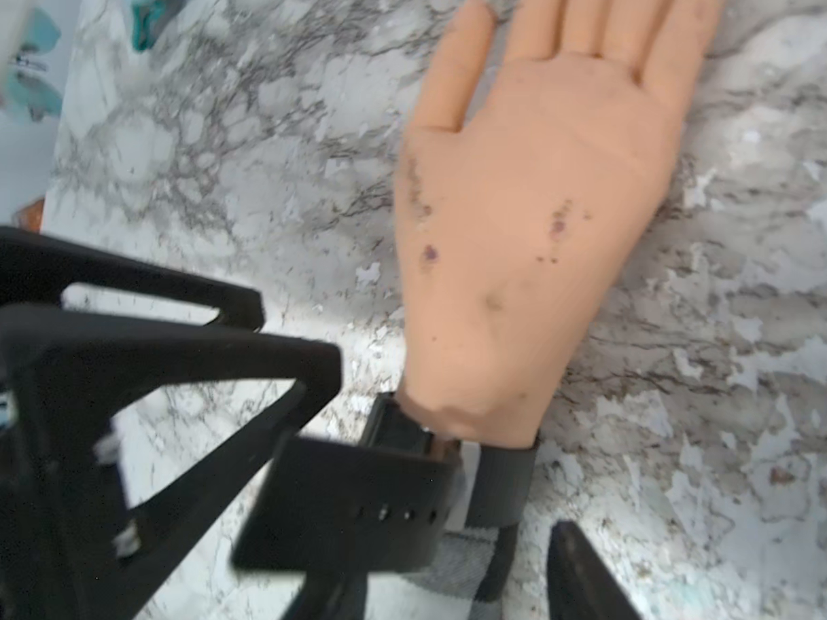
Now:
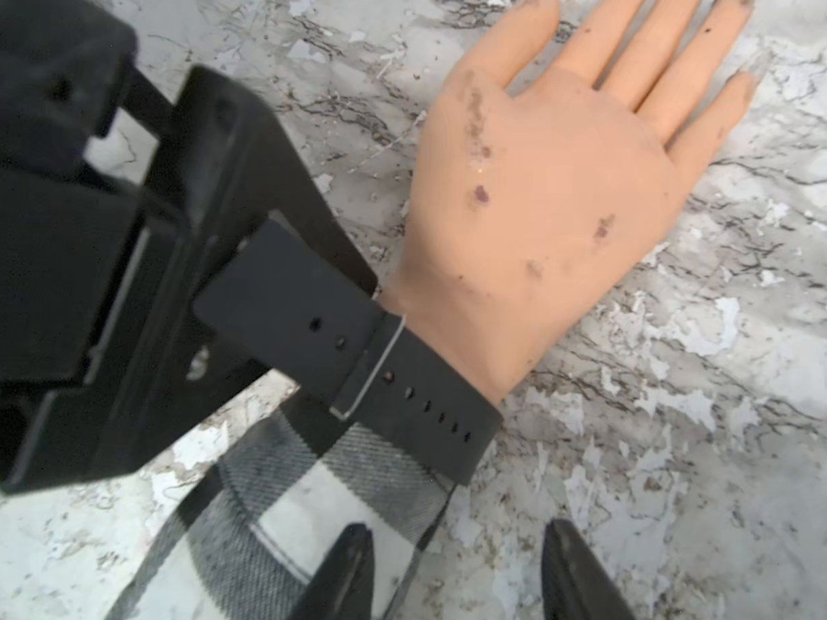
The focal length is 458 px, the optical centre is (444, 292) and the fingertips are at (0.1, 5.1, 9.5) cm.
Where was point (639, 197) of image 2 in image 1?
[603, 158]
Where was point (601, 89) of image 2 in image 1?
[558, 52]
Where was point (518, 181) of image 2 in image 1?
[464, 218]
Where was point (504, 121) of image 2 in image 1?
[441, 167]
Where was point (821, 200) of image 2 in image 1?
out of view
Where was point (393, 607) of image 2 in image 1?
out of view
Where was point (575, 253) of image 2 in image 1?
[534, 265]
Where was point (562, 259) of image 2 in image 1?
[520, 278]
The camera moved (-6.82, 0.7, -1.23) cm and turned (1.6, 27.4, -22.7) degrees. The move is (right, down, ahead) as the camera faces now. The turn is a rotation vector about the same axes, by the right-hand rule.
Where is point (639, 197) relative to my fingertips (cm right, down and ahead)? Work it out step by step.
Match in image 1: (603, 158)
Lens distortion: small
With the camera's turn undone = (603, 158) rotated by (-1.6, -27.4, 22.7) degrees = (417, 205)
Shift in x = 417 - 639 = -222 px
Pixels from centre = 417 - 444 = -27 px
Depth = (focal length * move right - pixels from centre * move ahead) / shift = (458 * (-6.82) - (-27) * (-1.23)) / (-222) = (-3123.56 - 33.21) / (-222) = -3156.77 / (-222) = 14.2 cm
Right of the camera: about 6.0 cm
Down from the camera: about -2.7 cm
Offset = (right, down, depth) - fingertips = (6.0, -2.7, 14.2) - (0.1, 5.1, 9.5) = (5.9, -7.8, 4.7) cm
Is that point where the fingertips would close? no
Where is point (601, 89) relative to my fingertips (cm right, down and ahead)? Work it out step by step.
Match in image 1: (558, 52)
Lens distortion: small
With the camera's turn undone = (558, 52) rotated by (-1.6, -27.4, 22.7) degrees = (418, 95)
Shift in x = 418 - 601 = -183 px
Pixels from centre = 418 - 444 = -26 px
Depth = (focal length * move right - pixels from centre * move ahead) / shift = (458 * (-6.82) - (-26) * (-1.23)) / (-183) = (-3123.56 - 31.98) / (-183) = -3155.54 / (-183) = 17.2 cm
Right of the camera: about 5.9 cm
Down from the camera: about -7.1 cm
Offset = (right, down, depth) - fingertips = (5.9, -7.1, 17.2) - (0.1, 5.1, 9.5) = (5.8, -12.2, 7.7) cm
Is that point where the fingertips would close? no
